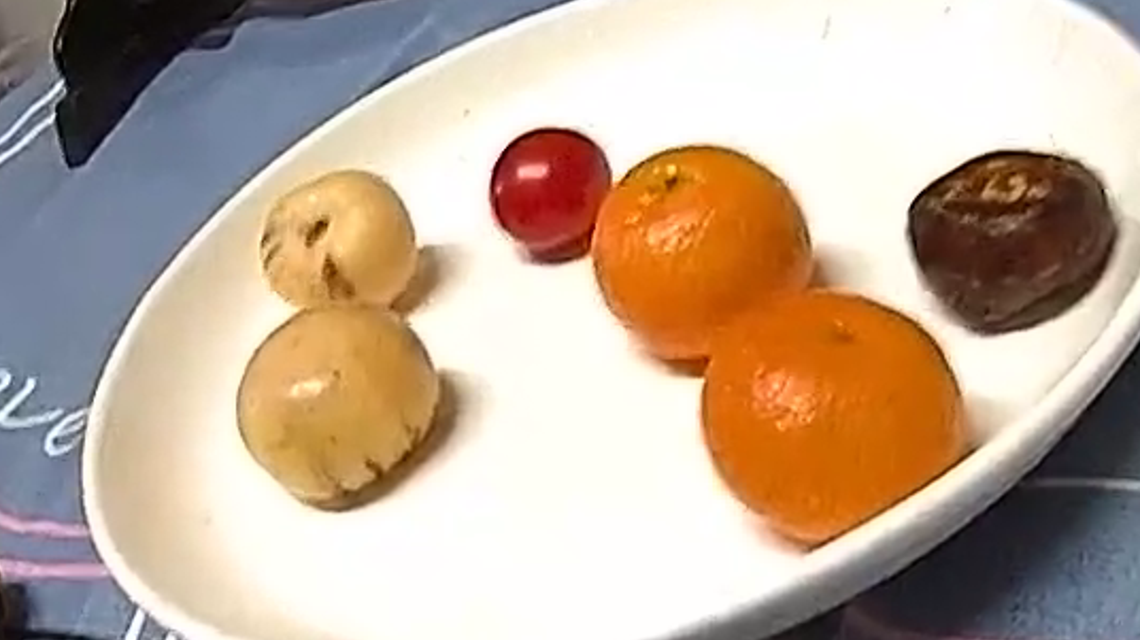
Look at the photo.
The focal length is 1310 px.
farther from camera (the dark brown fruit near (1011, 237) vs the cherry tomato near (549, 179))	The cherry tomato.
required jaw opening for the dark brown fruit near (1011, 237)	41 millimeters.
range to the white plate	250 millimeters.
